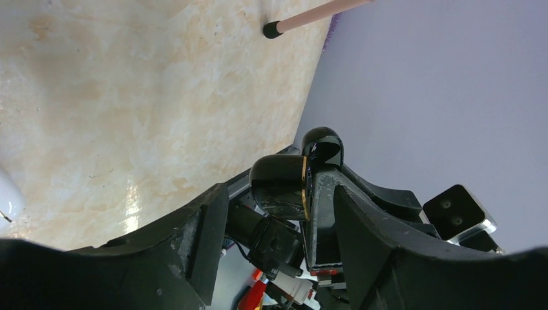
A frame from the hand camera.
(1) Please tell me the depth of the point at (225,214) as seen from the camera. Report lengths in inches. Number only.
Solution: 5.4
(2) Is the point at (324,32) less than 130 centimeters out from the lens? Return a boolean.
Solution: True
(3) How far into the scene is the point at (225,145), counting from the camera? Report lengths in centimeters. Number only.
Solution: 40.5
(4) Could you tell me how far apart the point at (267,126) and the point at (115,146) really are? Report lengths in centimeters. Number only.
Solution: 29.7
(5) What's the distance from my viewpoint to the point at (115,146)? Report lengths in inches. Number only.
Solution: 9.5
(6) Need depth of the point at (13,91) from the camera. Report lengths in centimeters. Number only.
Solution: 16.3
